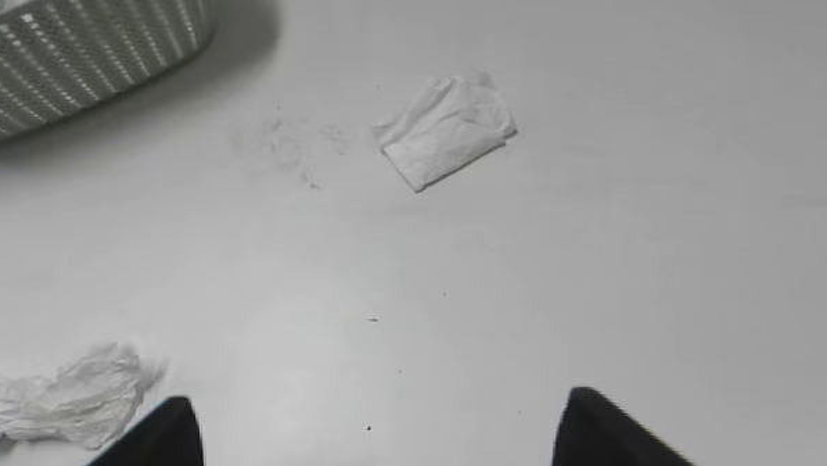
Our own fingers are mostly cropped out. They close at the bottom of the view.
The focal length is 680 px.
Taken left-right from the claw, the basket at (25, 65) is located 16.4 cm left.
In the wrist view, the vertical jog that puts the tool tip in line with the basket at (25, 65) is 4.3 cm up.
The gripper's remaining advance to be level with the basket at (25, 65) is 24.9 cm.
